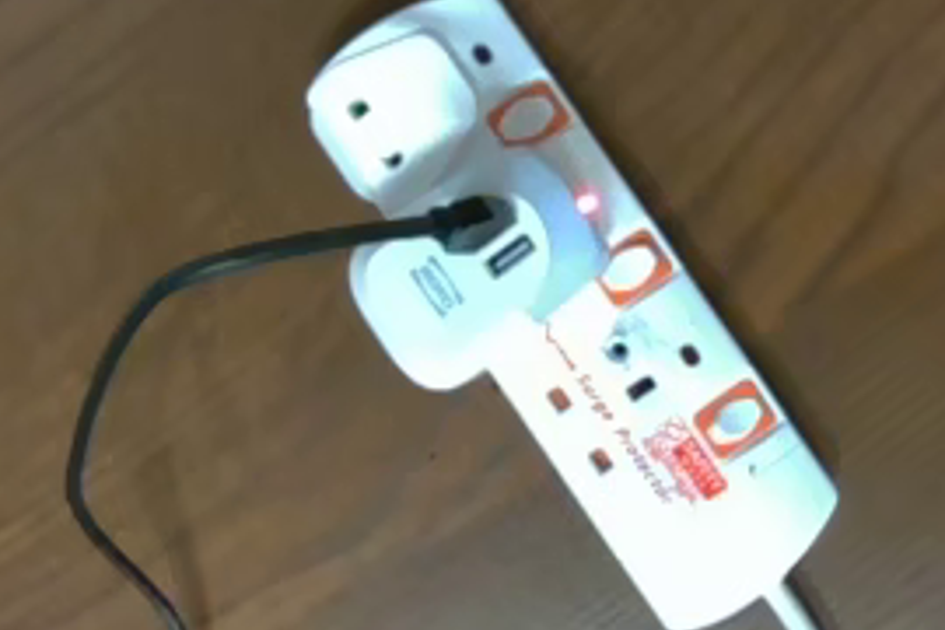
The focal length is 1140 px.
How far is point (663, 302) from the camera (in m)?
0.338
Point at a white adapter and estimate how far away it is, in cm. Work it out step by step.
Pixel: (568, 309)
Edge pixels: (352, 44), (744, 607)
Apparent span = √((744 − 352)² + (607 − 44)²) = 686 px
True span ≈ 20.6 cm
Distance from the camera = focal length × true span / apparent span = 1140 × 20.6 / 686 = 34.2 cm
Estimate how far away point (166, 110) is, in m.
0.387
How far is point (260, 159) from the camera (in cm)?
38.2
